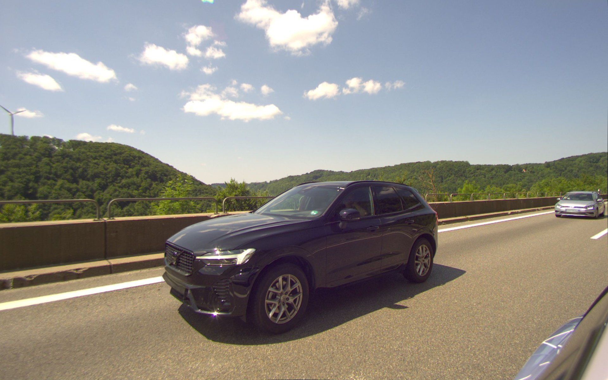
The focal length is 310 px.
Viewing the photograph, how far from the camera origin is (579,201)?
55.4 feet

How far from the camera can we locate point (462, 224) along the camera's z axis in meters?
12.9

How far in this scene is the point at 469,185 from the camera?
28.6 metres

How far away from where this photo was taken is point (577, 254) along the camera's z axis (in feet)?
23.7

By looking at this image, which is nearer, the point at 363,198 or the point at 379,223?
the point at 379,223

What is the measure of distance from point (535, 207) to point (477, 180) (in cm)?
649

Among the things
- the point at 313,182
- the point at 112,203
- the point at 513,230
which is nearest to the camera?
the point at 313,182

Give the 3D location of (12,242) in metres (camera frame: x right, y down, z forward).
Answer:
(-4.79, 0.90, 5.23)

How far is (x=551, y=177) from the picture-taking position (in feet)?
259

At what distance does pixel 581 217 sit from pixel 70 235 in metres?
21.5

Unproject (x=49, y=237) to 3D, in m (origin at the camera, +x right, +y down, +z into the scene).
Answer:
(-4.42, 0.87, 5.55)

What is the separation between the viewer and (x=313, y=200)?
18.3ft

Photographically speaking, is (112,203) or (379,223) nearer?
(379,223)

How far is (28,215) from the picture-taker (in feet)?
39.5

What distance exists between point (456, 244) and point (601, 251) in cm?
310

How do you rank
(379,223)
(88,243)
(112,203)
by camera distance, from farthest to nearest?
(112,203), (88,243), (379,223)

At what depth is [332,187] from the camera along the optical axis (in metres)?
4.79

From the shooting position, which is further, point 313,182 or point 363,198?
point 313,182

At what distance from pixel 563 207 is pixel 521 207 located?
13.2 feet

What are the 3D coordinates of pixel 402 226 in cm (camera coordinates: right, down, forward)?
(156, 59, 477)

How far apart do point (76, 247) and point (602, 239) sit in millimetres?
13595

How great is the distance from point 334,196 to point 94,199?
470 centimetres

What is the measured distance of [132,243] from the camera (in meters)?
6.39
